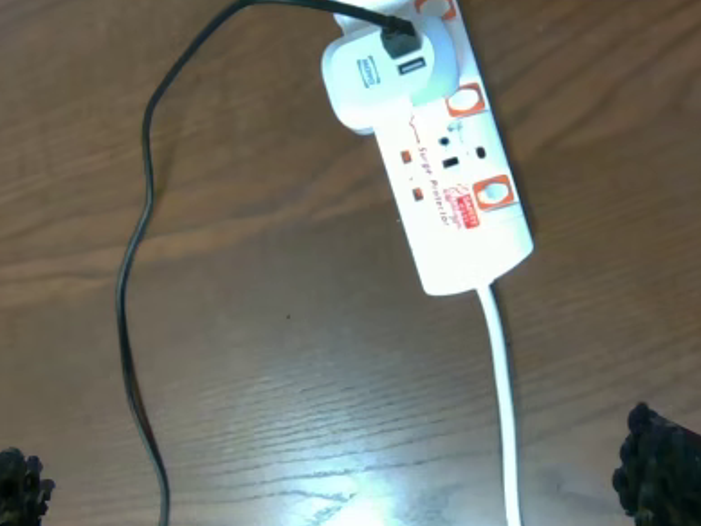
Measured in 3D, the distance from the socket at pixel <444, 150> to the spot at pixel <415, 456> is one hundred eighty-eight millimetres.
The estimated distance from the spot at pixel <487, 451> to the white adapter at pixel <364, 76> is two hundred thirty-two millimetres.
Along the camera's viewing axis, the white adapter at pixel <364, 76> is three hundred two millimetres out.
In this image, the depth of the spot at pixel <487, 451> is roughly three hundred sixty-two millimetres.
